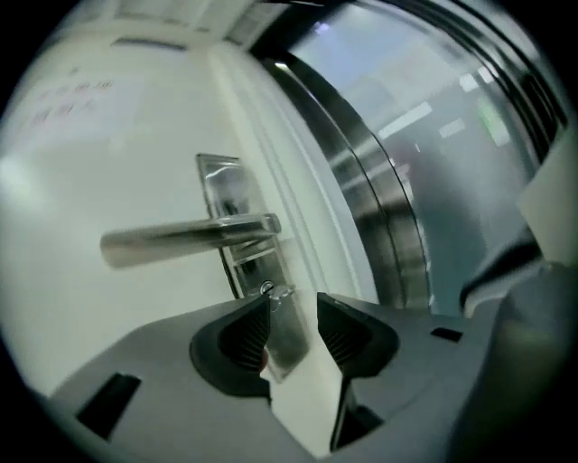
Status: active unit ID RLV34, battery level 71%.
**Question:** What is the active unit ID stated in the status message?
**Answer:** The active unit ID is RLV34.

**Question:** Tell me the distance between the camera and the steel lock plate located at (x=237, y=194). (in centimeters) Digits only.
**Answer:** 16.5

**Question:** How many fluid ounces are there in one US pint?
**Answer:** 16 fluid ounces

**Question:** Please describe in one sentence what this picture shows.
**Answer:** A gripper's two dark-tipped jaws are in front of a white door with a metal handle, beside a shiny metallic frame and a reflective panel.

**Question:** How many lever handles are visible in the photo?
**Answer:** One

